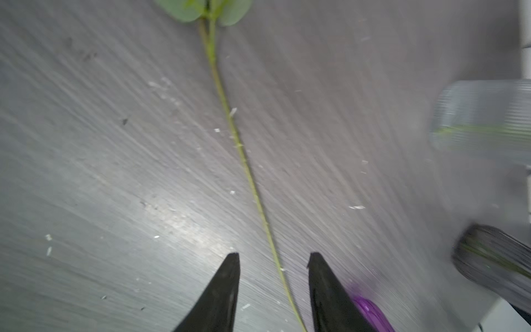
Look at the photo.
* **fingertips to the large leaf located at (229, 16) along approach axis (centimeters):** 10.6
* **fingertips to the purple vase along approach axis (centimeters):** 8.2
* **Vertical direction from the gripper's centerline to the large leaf located at (229, 16) in wrist view:** up
* **pre-approach gripper alignment for the purple vase (centimeters):** right 14.3, down 21.3
* **the large leaf located at (229, 16) left/right of gripper:** left
